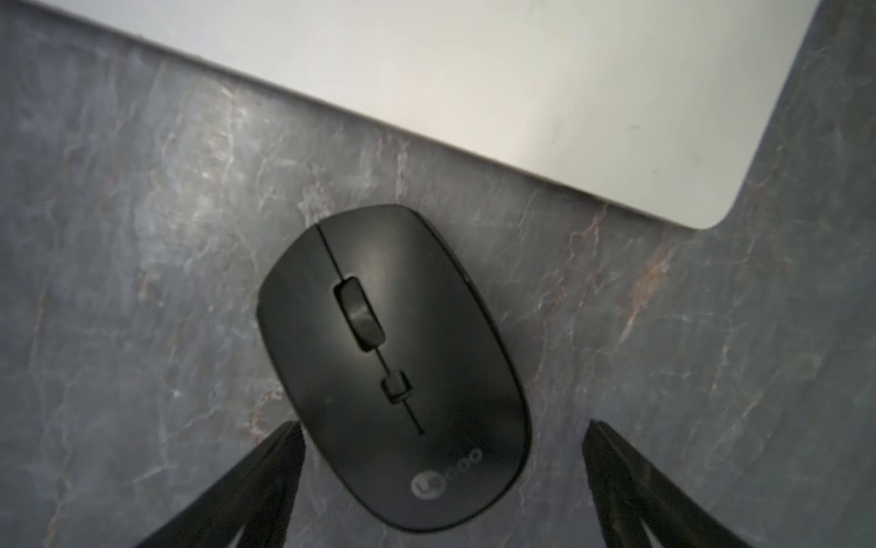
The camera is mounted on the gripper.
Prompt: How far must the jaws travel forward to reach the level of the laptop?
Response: Around 0.035 meters to go.

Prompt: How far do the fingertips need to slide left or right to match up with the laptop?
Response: Probably 0.049 meters right.

